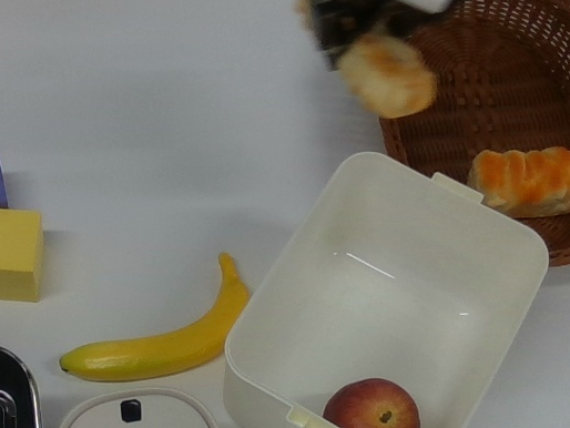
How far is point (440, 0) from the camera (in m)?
0.620
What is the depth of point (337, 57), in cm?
81.0
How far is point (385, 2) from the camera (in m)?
0.731
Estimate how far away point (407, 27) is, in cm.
78.8
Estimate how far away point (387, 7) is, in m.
0.734
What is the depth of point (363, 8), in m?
0.746
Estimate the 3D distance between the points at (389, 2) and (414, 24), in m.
0.067
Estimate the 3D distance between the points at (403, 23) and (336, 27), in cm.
6.1
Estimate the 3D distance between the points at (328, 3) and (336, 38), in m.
0.063
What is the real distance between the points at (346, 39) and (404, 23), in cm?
5.5
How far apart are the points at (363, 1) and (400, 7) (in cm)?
4.1
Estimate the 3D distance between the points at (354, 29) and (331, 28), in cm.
2.2
